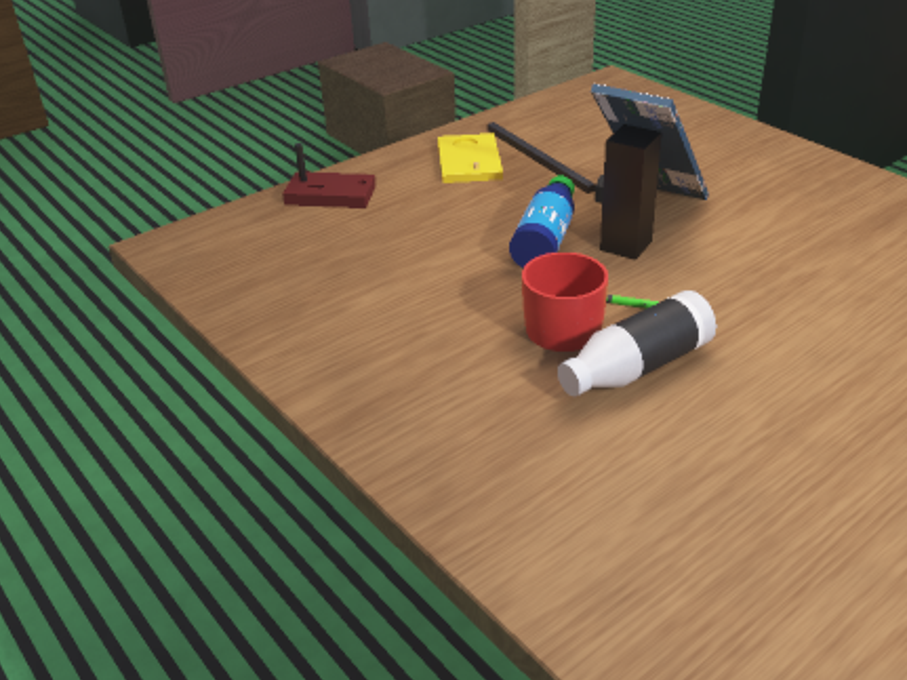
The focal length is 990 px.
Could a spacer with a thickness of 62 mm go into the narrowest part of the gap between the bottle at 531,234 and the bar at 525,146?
No.
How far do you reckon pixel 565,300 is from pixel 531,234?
145 mm.
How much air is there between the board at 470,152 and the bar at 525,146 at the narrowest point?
9 mm.
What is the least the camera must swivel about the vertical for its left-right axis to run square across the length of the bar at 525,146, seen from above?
30°.
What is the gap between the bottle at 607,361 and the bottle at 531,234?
139 mm.
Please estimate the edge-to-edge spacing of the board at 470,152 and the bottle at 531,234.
83 mm.
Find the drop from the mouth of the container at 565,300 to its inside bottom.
58 mm.
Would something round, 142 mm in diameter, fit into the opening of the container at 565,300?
No.
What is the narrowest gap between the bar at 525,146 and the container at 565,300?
231 mm.
